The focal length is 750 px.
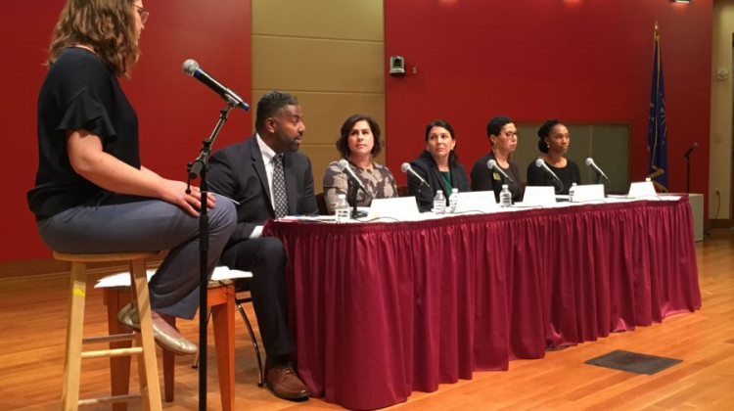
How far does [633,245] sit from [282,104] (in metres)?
2.05

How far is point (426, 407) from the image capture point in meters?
2.79

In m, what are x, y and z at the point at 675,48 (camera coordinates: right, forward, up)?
(3.75, 9.09, 1.91)

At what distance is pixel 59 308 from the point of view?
4805 millimetres

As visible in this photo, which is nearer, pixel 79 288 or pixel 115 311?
pixel 79 288

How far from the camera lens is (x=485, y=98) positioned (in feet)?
25.9

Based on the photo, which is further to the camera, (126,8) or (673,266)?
(673,266)

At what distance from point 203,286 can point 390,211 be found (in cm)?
112

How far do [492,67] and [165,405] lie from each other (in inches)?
233

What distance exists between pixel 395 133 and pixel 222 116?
550cm

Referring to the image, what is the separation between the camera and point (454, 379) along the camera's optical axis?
3092 millimetres

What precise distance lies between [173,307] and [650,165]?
7.75 meters

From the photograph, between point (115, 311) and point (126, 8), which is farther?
point (115, 311)

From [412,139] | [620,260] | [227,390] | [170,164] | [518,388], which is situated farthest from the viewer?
[412,139]

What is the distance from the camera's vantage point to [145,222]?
189cm

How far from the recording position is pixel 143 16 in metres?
2.06

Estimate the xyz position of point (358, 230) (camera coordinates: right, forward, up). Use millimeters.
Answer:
(-31, 2746, -92)

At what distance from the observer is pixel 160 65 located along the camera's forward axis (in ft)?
20.5

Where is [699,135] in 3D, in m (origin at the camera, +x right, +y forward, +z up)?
(4.07, 9.17, 0.86)

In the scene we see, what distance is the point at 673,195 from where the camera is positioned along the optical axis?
4.63 m

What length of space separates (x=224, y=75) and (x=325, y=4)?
1.26 meters

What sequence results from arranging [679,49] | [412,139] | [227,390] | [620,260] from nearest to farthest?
[227,390] < [620,260] < [412,139] < [679,49]

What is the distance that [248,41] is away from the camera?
6.71m
